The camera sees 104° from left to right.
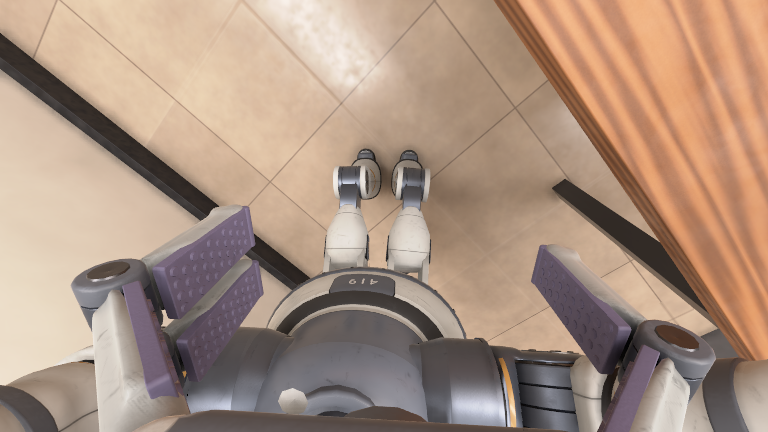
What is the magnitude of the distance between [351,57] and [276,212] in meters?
0.71

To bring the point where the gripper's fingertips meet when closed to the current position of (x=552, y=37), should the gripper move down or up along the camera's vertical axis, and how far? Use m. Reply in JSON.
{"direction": "up", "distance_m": 0.182}

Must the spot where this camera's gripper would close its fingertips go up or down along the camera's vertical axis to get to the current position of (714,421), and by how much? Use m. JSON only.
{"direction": "down", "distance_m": 0.107}

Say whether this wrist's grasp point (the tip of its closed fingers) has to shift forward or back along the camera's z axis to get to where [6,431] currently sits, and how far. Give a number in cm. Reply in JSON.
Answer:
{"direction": "forward", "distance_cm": 4.6}

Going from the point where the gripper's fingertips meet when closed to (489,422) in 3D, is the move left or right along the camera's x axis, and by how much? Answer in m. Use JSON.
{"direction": "right", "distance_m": 0.088}

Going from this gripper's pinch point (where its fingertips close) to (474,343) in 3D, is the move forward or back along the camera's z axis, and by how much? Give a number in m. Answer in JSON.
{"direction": "forward", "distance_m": 0.189}

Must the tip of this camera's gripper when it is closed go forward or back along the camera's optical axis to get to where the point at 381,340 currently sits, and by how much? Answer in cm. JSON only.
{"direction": "forward", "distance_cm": 17.9}

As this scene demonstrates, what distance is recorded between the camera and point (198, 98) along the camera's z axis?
44.86 inches

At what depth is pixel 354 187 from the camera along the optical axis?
0.79 metres

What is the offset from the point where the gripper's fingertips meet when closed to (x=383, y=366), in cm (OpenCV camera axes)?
(-0.5, 12.1, 14.6)

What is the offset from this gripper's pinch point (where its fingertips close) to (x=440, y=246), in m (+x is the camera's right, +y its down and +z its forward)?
(0.252, 0.120, 1.234)

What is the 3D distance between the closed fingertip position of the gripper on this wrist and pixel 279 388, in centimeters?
21.7

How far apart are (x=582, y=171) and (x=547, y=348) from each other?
0.98 m

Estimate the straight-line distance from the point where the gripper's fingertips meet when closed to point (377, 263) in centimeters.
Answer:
131.1

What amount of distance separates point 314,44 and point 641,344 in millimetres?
1187

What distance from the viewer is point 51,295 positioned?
0.77 meters

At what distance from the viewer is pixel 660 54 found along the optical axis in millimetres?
278

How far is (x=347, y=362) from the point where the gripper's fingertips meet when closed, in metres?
0.19

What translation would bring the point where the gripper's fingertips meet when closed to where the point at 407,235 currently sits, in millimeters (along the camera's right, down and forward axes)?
(51, 28, 573)

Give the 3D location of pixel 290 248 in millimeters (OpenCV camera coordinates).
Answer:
(-439, 153, 1415)
